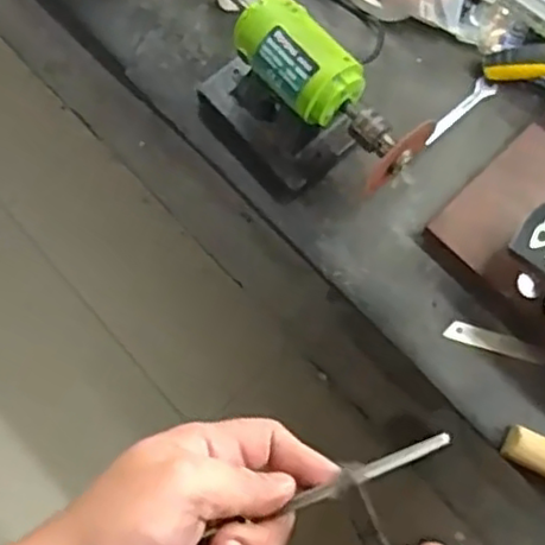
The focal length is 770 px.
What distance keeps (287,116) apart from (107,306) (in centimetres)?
103.8

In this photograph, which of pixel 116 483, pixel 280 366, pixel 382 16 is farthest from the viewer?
pixel 280 366

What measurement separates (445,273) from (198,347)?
96.9 centimetres

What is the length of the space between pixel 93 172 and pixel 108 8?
81.1 cm

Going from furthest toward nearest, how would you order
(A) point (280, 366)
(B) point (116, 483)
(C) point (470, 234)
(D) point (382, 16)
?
(A) point (280, 366), (D) point (382, 16), (C) point (470, 234), (B) point (116, 483)

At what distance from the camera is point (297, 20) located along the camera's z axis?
2.285 ft

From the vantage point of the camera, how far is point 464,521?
1403mm

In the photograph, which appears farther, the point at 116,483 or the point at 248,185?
the point at 248,185

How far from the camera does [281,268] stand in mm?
1569

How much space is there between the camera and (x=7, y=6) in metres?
1.683

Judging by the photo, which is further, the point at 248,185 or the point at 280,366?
the point at 280,366

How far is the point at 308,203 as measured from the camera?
2.554 feet

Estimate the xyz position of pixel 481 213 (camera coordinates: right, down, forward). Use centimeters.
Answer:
(20.5, -5.8, 75.1)

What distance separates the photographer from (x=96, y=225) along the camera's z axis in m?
1.645

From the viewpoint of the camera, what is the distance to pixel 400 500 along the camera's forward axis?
4.693 feet

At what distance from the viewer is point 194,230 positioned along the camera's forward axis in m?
1.593

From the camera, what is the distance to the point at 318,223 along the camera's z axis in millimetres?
770

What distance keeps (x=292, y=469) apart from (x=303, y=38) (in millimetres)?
415

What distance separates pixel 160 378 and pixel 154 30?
0.982 meters

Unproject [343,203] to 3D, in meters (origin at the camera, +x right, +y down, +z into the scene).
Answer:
(0.071, -0.068, 0.764)

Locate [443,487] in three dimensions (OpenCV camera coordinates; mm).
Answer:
(313, 392, 1422)

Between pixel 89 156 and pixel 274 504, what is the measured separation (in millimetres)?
1327

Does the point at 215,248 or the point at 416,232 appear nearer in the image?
the point at 416,232
